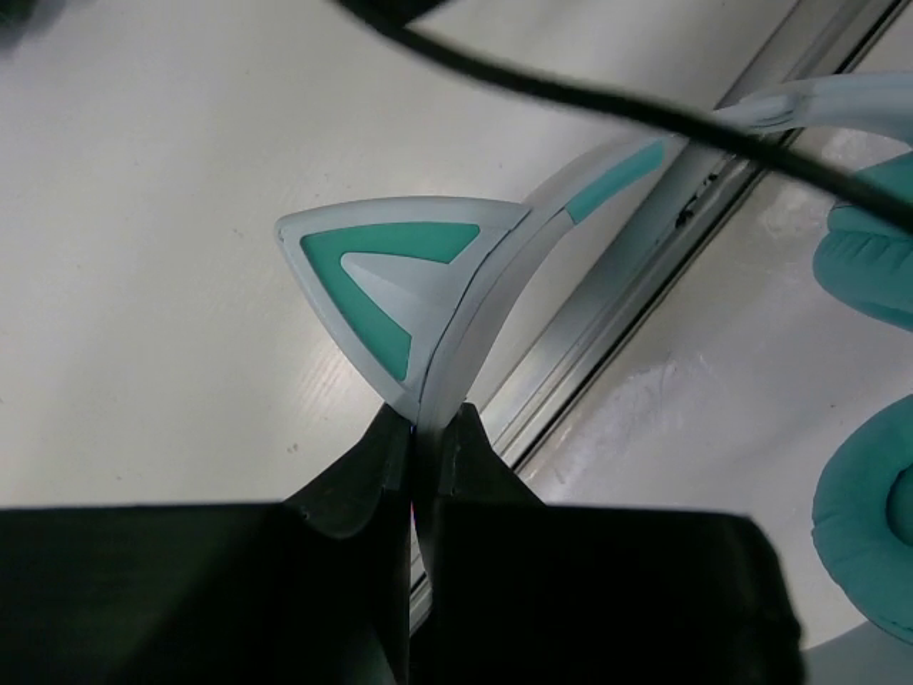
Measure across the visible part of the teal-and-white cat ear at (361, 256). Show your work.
Real size ≈ 4.0 cm
Edge pixels: (287, 217), (457, 307)
Size in pixels = √((457 - 287)² + (307 - 217)²) = 192 px
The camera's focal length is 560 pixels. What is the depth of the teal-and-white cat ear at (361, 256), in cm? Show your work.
Distance from the camera = focal length · real size / size in pixels = 560 · 4.0 / 192 = 11.7 cm
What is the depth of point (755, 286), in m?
0.31
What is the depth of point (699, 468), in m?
0.34
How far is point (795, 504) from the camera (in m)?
0.34
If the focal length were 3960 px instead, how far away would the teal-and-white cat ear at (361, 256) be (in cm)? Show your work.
Distance from the camera = focal length · real size / size in pixels = 3960 · 4.0 / 192 = 82.5 cm
